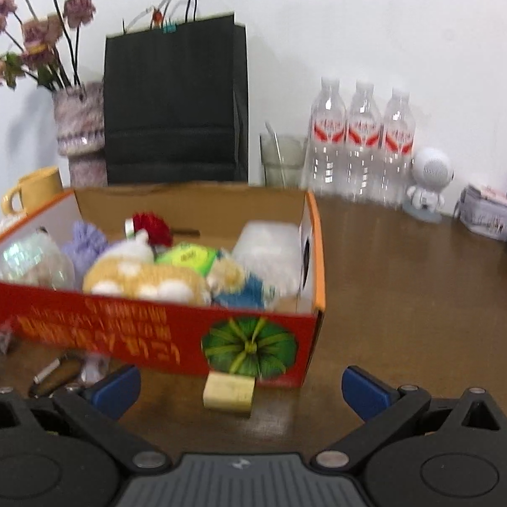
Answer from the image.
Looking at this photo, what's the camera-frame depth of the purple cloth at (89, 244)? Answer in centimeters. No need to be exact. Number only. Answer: 30
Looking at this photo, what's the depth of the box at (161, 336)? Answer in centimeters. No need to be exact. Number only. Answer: 19
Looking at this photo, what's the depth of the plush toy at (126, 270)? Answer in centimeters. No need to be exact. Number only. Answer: 23
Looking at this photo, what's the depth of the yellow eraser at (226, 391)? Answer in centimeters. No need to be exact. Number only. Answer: 20
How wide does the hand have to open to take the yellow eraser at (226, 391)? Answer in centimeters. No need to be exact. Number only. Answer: 3
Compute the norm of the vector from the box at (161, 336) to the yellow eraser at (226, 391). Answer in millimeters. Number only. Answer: 55
